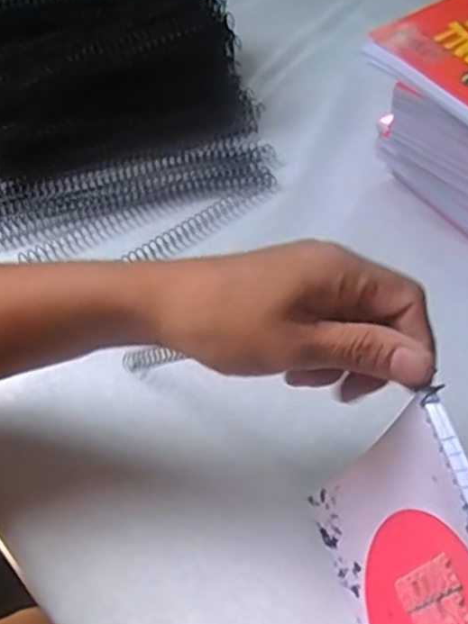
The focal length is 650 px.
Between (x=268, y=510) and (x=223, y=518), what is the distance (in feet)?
0.087

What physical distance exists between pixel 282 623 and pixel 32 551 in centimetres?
14.2

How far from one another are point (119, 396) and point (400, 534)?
0.607 feet

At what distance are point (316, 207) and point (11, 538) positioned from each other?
327mm

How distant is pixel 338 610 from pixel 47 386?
21.5 centimetres

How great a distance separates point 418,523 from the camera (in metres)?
0.309

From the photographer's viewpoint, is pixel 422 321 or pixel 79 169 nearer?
pixel 422 321

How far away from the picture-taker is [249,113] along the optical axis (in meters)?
0.542

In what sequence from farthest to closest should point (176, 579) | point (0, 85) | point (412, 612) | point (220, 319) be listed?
1. point (0, 85)
2. point (176, 579)
3. point (412, 612)
4. point (220, 319)

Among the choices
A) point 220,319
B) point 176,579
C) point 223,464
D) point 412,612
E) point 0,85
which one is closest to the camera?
point 220,319

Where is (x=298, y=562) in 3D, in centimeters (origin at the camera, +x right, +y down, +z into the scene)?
(3.4, 13.9, 37.0)

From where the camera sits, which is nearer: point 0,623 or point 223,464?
point 223,464

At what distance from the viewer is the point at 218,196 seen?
505mm

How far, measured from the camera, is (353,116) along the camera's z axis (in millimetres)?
567

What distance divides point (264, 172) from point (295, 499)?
10.20 inches

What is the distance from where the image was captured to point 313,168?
0.534m

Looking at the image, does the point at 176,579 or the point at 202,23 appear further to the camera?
the point at 202,23

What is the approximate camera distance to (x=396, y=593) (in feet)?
1.080

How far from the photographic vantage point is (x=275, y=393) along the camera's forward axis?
423mm

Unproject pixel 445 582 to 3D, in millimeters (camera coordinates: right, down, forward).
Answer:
(89, 117, 296)

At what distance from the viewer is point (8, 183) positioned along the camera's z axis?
0.482m

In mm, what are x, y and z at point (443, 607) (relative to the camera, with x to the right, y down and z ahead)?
(90, 129, 300)

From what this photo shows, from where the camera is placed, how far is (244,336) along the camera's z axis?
268 mm
